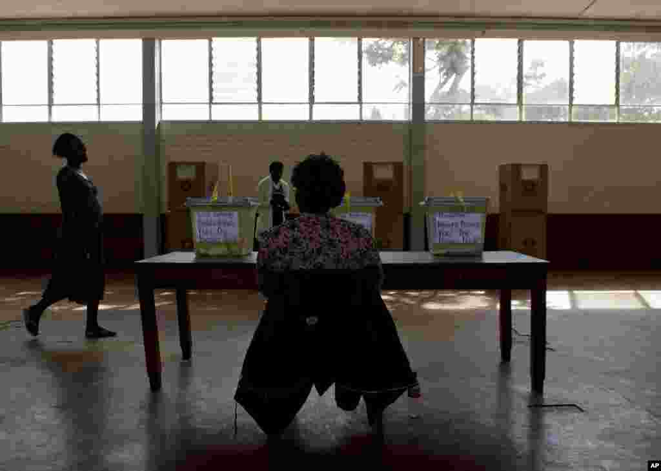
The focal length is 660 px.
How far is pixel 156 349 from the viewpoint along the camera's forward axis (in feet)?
10.1

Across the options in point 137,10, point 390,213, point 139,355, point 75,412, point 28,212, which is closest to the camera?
point 75,412

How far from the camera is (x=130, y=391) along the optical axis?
3051mm

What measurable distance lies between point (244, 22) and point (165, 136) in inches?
129

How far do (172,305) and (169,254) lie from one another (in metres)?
2.70

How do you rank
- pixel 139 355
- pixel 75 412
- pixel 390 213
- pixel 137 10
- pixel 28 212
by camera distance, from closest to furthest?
pixel 75 412, pixel 139 355, pixel 137 10, pixel 390 213, pixel 28 212

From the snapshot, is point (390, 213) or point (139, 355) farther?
point (390, 213)

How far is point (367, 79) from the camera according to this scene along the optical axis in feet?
32.0

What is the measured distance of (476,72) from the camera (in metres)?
9.82

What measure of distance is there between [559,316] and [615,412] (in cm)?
263

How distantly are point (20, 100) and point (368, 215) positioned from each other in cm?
841

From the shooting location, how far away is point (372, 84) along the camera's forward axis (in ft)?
32.0

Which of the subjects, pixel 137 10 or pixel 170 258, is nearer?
pixel 170 258

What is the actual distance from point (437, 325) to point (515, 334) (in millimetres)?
626

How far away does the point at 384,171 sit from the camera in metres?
8.38

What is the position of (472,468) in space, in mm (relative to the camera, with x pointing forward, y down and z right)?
(2094, 744, 452)

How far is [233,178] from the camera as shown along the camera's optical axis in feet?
30.8

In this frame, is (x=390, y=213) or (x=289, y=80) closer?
(x=390, y=213)

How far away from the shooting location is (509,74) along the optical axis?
9.83 m

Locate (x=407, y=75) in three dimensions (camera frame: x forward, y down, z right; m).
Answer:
(9.77, -2.37, 1.15)

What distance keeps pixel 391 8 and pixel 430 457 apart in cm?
517

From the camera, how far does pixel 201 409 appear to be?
276cm

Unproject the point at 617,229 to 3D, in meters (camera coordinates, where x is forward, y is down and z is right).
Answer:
(9.46, -0.08, 4.14)
